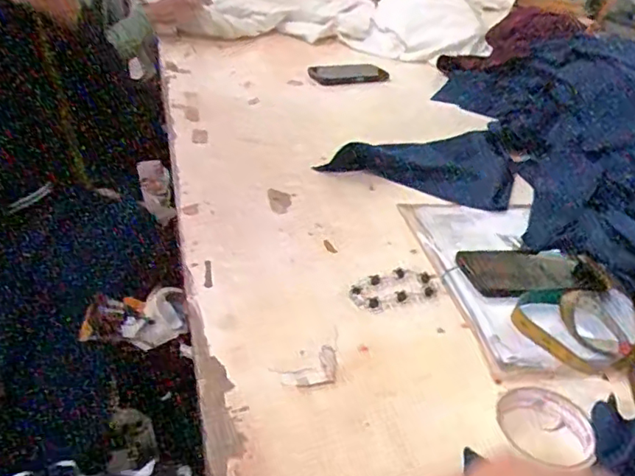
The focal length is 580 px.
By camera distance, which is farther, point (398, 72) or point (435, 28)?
point (435, 28)

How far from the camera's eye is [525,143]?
91.6 centimetres

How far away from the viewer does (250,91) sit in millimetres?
1160

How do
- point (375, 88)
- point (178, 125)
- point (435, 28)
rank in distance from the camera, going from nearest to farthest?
point (178, 125) < point (375, 88) < point (435, 28)

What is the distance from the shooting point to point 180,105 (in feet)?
3.528

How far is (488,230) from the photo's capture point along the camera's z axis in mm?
741

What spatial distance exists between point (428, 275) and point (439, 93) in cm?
63.8

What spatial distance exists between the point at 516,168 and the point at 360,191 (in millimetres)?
261

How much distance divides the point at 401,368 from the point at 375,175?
40.3cm

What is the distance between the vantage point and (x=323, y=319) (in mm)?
594

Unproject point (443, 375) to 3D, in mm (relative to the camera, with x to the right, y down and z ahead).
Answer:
(120, 131, 550)

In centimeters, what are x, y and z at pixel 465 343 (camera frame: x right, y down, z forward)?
(14.9, 10.7, 58.2)

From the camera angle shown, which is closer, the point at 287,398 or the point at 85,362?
the point at 287,398

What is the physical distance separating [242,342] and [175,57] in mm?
860

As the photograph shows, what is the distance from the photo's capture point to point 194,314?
60.2 centimetres

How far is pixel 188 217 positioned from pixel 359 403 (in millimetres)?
346

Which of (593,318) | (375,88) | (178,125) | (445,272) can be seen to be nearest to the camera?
(593,318)

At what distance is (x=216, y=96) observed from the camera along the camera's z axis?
1.129m

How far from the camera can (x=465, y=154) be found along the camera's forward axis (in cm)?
91.4

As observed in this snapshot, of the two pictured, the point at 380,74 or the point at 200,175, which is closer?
the point at 200,175

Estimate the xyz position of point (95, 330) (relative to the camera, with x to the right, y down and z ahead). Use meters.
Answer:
(-0.241, 0.100, 0.626)

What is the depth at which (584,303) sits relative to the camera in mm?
614

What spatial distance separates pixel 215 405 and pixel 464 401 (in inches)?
8.83
